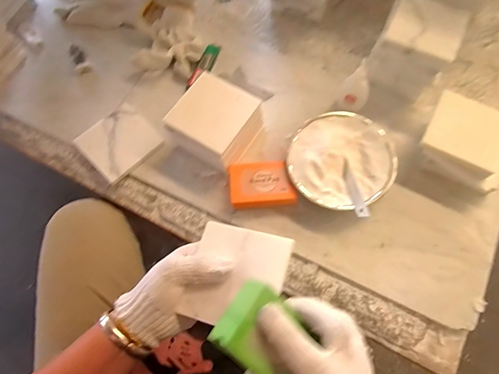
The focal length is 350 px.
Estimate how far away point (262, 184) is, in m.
0.486
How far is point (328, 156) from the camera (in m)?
0.485
